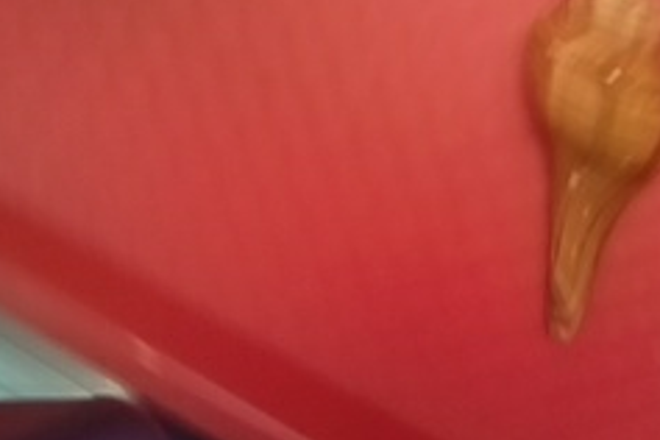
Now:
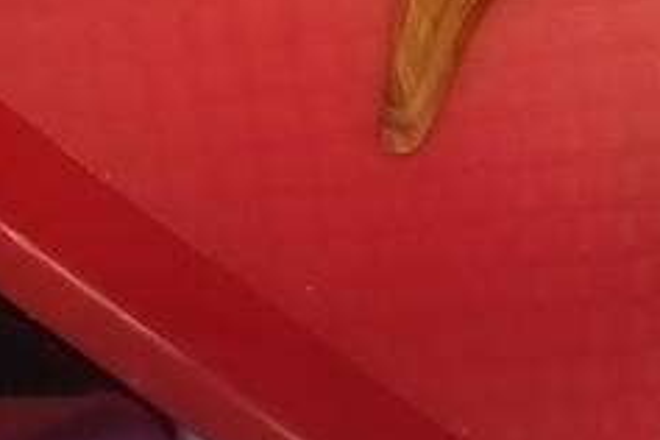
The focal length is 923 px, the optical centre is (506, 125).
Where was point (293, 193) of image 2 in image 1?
[488, 380]
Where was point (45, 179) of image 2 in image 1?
[309, 397]
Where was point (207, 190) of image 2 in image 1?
[425, 387]
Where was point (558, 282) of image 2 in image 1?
out of view
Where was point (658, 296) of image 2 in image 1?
out of view
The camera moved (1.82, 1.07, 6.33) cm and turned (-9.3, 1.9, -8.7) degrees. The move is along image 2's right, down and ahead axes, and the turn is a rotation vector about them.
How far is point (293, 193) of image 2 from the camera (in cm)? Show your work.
Match in image 1: (488, 380)
Lens distortion: small
Without the rotation = (488, 380) rotated by (9.3, -1.9, 8.7) degrees = (432, 217)
Parallax in x = 432 - 293 = 139 px
Pixels from centre = 432 - 506 = -74 px
Depth = (focal length · move right - pixels from centre · move ahead) / parallax = (923 · 1.82 - (-74) · 6.33) / 139 = (1679.86 - (-468.42)) / 139 = 2148.28 / 139 = 15.5 cm
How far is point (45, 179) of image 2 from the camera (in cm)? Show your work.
Match in image 1: (309, 397)
Lens distortion: too large to triangulate
Depth by eye ≈ 15.1 cm
